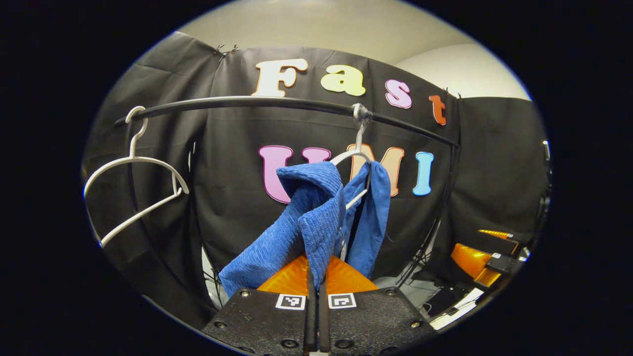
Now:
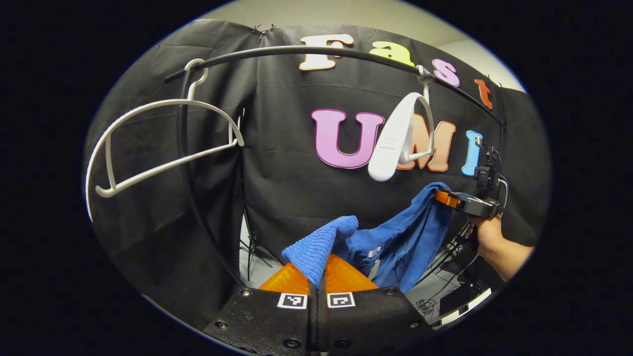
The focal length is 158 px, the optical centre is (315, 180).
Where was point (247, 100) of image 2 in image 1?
[197, 134]
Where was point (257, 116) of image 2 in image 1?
[207, 152]
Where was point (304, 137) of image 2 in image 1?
[253, 174]
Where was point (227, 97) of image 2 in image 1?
[178, 131]
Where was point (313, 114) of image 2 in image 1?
[261, 151]
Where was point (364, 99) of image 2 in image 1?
[311, 133]
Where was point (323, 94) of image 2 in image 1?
[271, 129]
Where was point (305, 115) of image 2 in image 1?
[253, 152]
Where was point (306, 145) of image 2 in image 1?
[255, 183]
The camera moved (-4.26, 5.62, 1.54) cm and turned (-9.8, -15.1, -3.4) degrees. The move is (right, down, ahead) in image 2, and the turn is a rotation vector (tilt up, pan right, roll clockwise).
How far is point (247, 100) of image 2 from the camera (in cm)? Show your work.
Match in image 1: (197, 134)
Lens distortion: too large to triangulate
Depth by eye ≈ 55.3 cm
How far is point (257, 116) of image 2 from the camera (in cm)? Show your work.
Match in image 1: (207, 152)
Lens distortion: too large to triangulate
Depth by eye ≈ 60.5 cm
